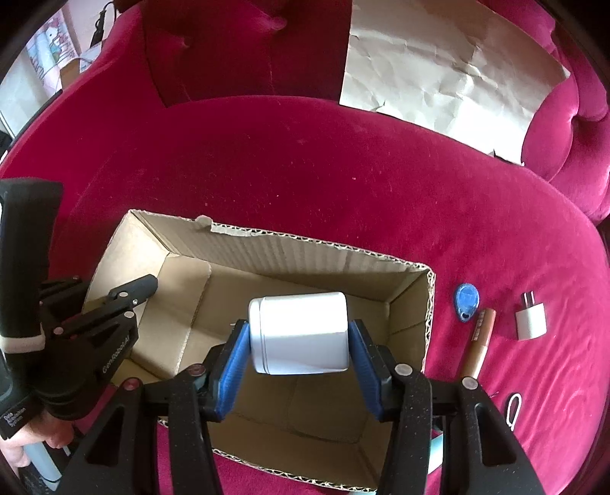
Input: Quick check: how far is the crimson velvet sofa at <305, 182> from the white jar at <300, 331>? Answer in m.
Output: About 0.157 metres
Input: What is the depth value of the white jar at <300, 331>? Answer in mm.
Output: About 109 millimetres
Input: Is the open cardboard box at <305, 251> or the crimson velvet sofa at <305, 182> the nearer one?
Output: The open cardboard box
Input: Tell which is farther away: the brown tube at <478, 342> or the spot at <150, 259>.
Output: The spot at <150, 259>
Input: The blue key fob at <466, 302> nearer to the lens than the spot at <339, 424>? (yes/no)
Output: No
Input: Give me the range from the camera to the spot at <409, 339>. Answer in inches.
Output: About 4.6 inches
